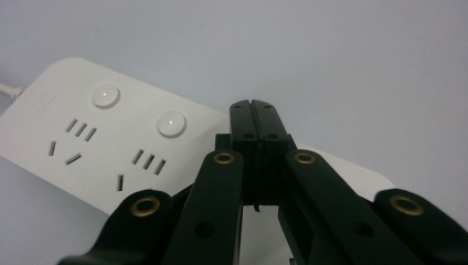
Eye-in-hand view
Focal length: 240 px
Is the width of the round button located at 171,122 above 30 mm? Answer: no
